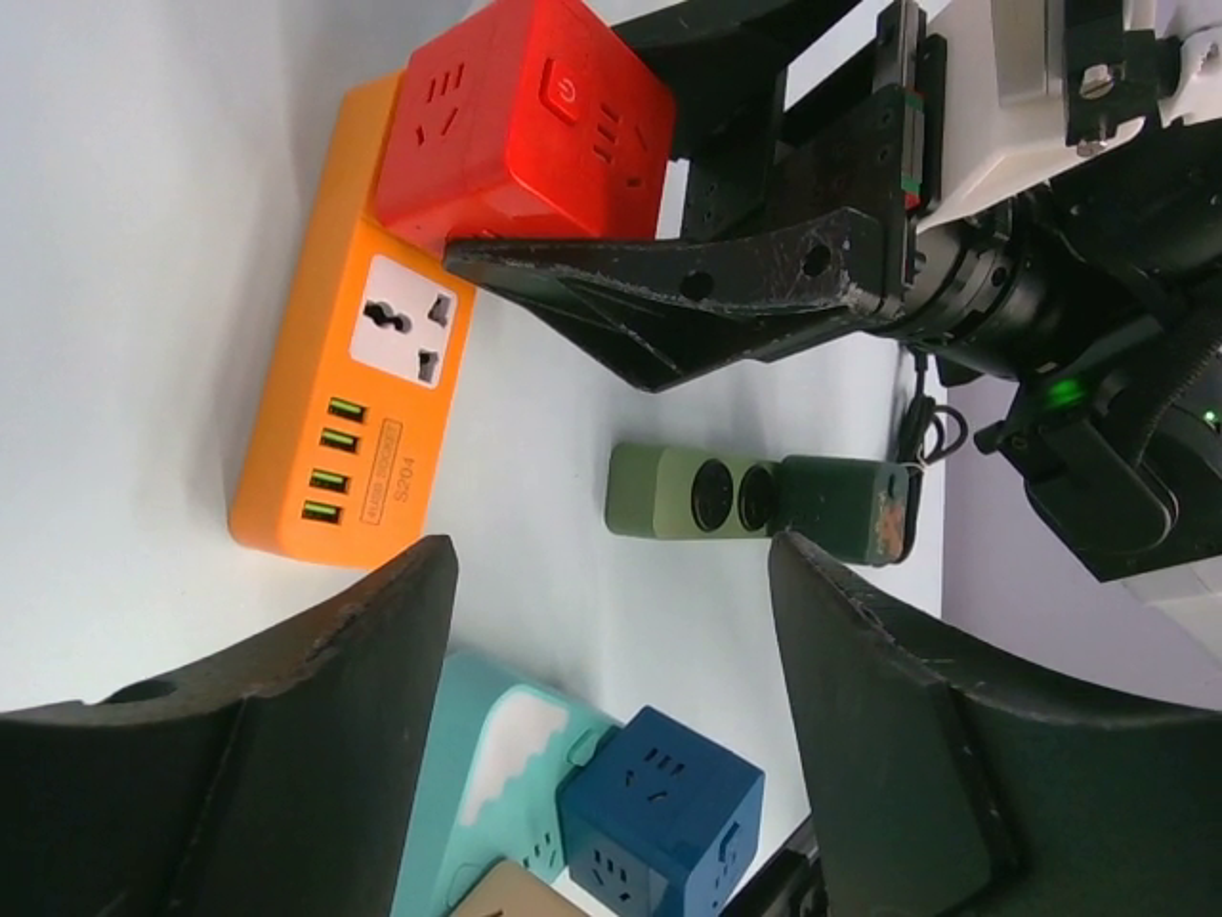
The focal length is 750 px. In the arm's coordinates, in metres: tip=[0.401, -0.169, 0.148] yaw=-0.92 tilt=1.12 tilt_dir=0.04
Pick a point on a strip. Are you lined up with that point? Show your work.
Strip: pixel (356, 411)
Where the gripper would land, going straight down: (345, 509)
Offset right in the image ≈ 0.006 m
Offset up in the image ≈ 0.028 m
Image right, in the arm's axes = (cos(yaw), sin(yaw)) = (cos(-0.92), sin(-0.92)) = (0.606, -0.796)
Image up, in the arm's axes = (-sin(yaw), cos(yaw)) = (0.796, 0.606)
Move = offset right × image right + offset up × image up = 0.006 × (0.606, -0.796) + 0.028 × (0.796, 0.606) = (0.026, 0.012) m
Target = tip + move = (0.401, -0.169) + (0.026, 0.012) = (0.427, -0.157) m
Length of the move = √(0.026² + 0.012²) = 0.029 m
Lined up (within 0.02 m)? 0.029 ≥ 0.02, so no
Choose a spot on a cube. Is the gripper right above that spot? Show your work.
Cube: pixel (526, 125)
Where the gripper would land, going straight down: (345, 509)
Offset right in the image ≈ 0.017 m
Offset up in the image ≈ 0.096 m
Image right, in the arm's axes = (cos(yaw), sin(yaw)) = (cos(-0.92), sin(-0.92)) = (0.606, -0.796)
Image up, in the arm's axes = (-sin(yaw), cos(yaw)) = (0.796, 0.606)
Move = offset right × image right + offset up × image up = 0.017 × (0.606, -0.796) + 0.096 × (0.796, 0.606) = (0.087, 0.045) m
Target = tip + move = (0.401, -0.169) + (0.087, 0.045) = (0.488, -0.124) m
Length of the move = √(0.087² + 0.045²) = 0.098 m
Lined up (within 0.02 m)? 0.098 ≥ 0.02, so no
